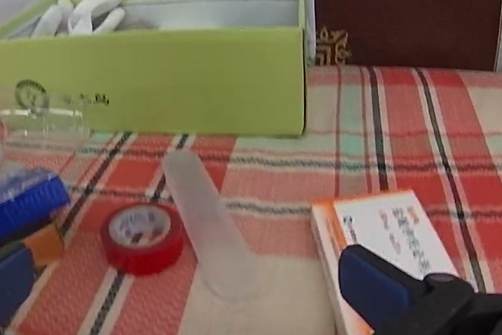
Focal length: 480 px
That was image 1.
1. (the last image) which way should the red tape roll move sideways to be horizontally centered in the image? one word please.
right
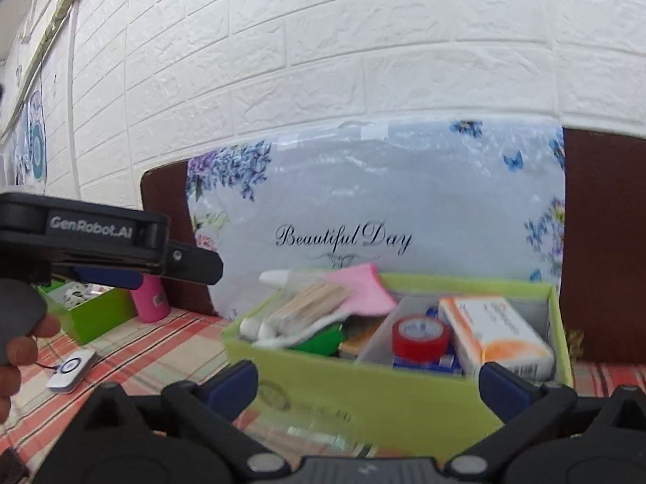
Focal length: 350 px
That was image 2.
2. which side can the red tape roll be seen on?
right
